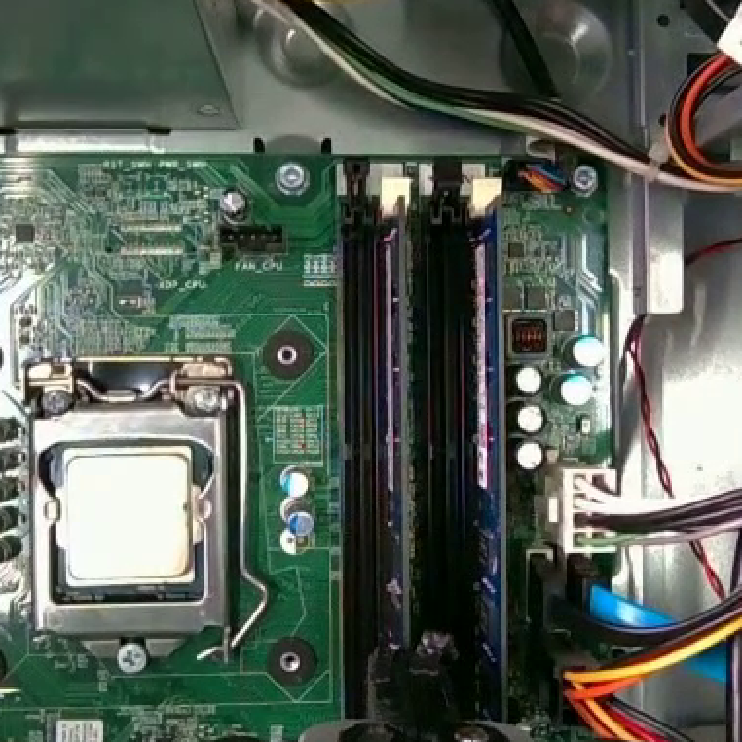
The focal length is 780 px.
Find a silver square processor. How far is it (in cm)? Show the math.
Pixel: (129, 526)
Edges: (125, 446), (125, 585)
Size in pixels = 585 − 446 = 139 px
Actual size ≈ 3.3 cm
Depth = focal length × actual size / size in pixels = 780 × 3.3 / 139 = 18.5 cm
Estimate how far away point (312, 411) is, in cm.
18.9
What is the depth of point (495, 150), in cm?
19.6
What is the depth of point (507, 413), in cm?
18.3
